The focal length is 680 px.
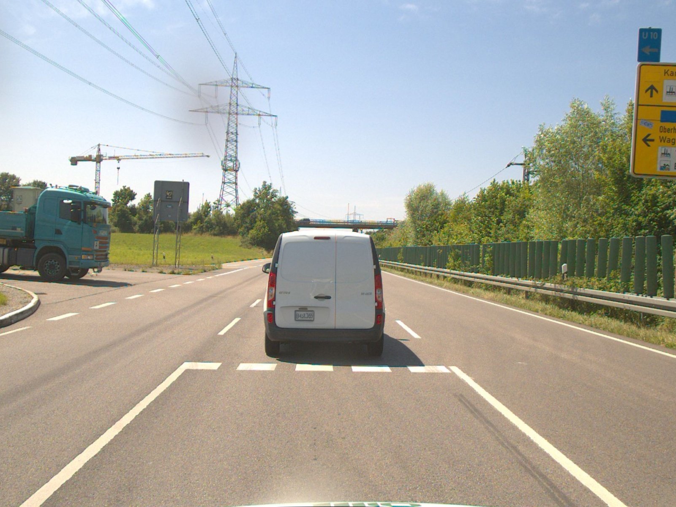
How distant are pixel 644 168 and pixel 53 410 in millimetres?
13858

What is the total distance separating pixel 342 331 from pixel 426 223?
49009 millimetres

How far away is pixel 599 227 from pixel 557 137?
168 inches

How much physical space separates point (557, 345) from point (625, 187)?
11921 mm

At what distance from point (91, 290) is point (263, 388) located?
57.3ft

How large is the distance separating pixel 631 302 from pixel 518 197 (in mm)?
19784

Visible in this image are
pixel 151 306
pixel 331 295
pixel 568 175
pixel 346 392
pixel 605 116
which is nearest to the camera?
pixel 346 392

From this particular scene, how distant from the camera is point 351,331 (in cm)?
934

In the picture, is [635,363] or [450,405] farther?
[635,363]

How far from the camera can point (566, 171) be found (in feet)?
84.3

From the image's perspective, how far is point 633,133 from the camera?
51.7 ft

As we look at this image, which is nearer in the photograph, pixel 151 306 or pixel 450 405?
pixel 450 405

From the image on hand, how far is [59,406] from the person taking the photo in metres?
6.55

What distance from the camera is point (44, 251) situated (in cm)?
2609

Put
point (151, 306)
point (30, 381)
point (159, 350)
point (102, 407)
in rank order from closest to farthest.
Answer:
point (102, 407), point (30, 381), point (159, 350), point (151, 306)

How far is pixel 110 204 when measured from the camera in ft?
89.7

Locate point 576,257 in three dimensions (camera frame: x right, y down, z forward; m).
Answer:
(6.56, 0.10, 18.87)

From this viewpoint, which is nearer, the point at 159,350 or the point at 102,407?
the point at 102,407

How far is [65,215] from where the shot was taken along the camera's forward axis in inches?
1043

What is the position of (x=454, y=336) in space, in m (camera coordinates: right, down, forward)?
(2.14, 1.45, 12.54)

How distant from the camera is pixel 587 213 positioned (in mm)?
23830

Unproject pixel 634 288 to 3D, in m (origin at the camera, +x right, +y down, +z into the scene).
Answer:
(6.63, 0.74, 15.31)

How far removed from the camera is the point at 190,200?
44.9 m
